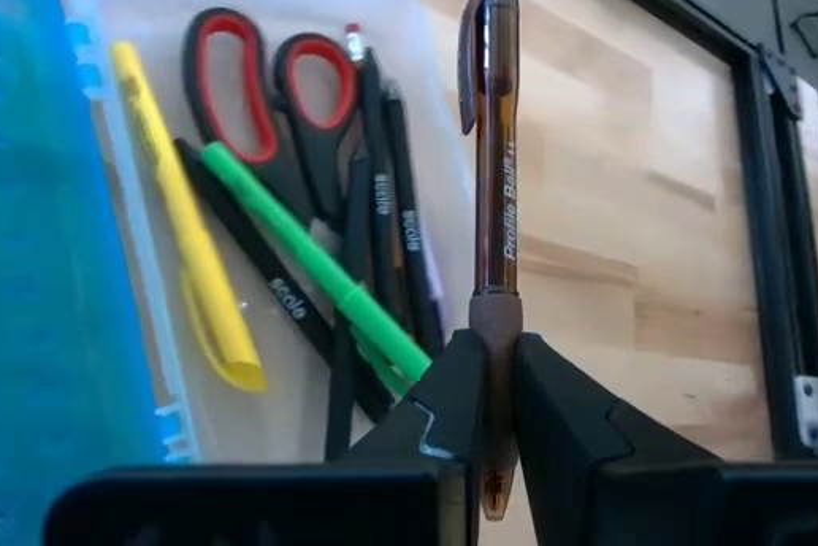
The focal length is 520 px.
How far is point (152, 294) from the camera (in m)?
0.156
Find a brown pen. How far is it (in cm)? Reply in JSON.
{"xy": [489, 24], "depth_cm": 10.9}
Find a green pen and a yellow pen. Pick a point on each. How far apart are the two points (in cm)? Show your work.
Green pen: pixel (355, 302), depth ≈ 19.3 cm
Yellow pen: pixel (211, 300), depth ≈ 18.2 cm
Difference in the image plane ≈ 5.0 cm
Depth difference = 19.3 - 18.2 = 1.1 cm
Distance = sqrt(difference in the image plane^2 + depth difference^2) = sqrt(5.0^2 + 1.1^2) = 5.1 cm
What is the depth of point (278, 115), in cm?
21.5
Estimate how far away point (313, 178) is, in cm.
21.3
